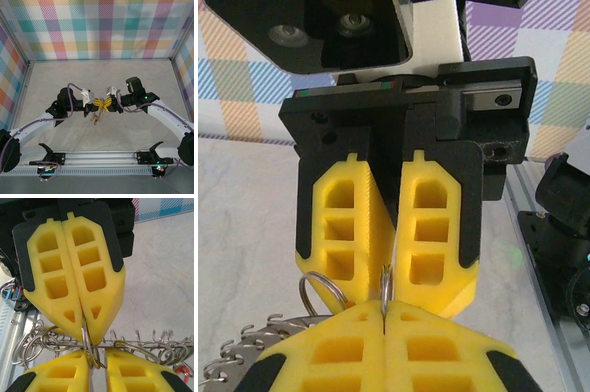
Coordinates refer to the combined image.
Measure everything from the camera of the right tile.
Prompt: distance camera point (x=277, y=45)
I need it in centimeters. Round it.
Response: 8cm

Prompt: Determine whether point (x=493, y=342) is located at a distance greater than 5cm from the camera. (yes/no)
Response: yes

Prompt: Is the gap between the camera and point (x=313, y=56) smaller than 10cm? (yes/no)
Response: yes

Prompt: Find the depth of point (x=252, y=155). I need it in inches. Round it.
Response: 26in

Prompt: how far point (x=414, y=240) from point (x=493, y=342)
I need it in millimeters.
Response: 39mm

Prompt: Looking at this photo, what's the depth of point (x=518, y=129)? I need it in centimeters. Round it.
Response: 13cm

